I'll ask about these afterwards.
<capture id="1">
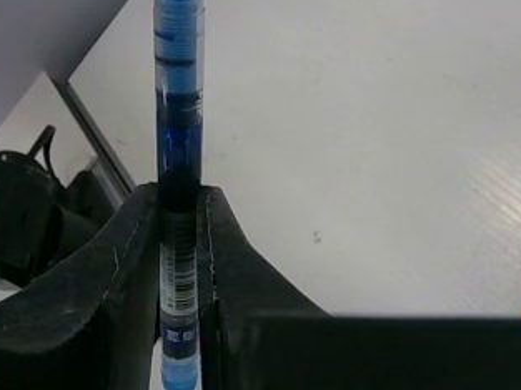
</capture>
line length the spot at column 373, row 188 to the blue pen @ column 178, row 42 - 29.7 cm
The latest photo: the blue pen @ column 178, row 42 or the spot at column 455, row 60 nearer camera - the blue pen @ column 178, row 42
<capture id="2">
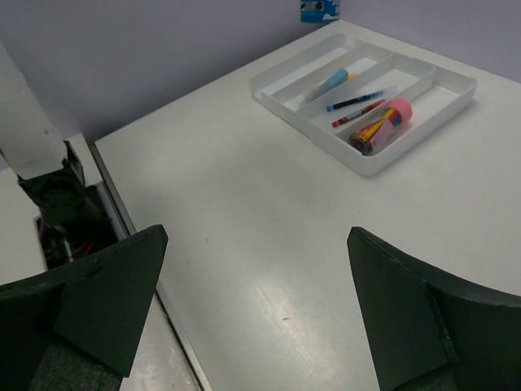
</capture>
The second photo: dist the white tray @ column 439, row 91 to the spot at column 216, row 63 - 50.0 cm
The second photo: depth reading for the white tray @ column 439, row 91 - 58.6 cm
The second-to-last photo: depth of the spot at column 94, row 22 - 70.7 cm
